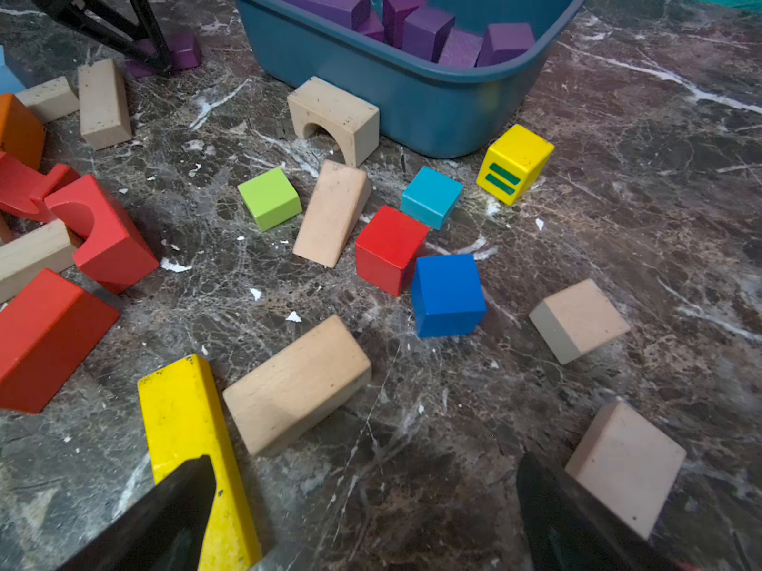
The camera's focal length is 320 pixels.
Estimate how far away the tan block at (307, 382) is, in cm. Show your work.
True size ≈ 5.9 cm
Opposite edges: (238, 430), (360, 346)
Size in pixels = √((360 - 238)² + (430 - 346)²) = 148 px
Depth = focal length · true size / size in pixels = 320 · 5.9 / 148 = 12.8 cm
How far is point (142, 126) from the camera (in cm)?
25.9
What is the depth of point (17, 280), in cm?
18.9
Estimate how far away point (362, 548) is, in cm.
13.6
